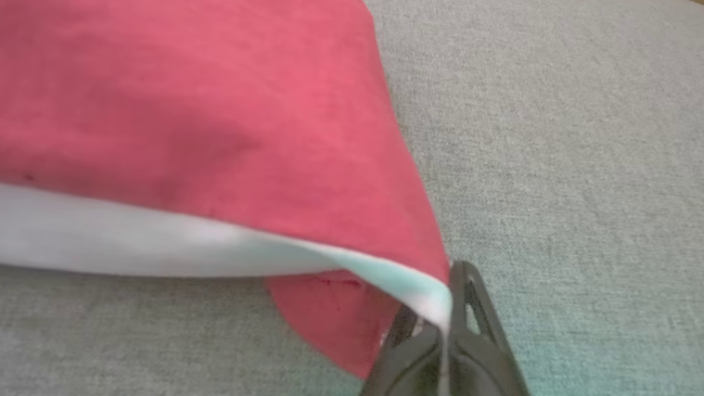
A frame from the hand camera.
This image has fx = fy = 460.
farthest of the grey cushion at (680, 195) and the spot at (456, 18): The spot at (456, 18)
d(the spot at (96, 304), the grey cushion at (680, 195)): 7.4 inches
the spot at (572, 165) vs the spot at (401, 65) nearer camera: The spot at (572, 165)
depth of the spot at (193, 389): 4.1 inches
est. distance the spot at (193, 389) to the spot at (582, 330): 3.9 inches
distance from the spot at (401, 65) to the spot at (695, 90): 6.1 inches
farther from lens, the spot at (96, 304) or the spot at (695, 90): The spot at (695, 90)
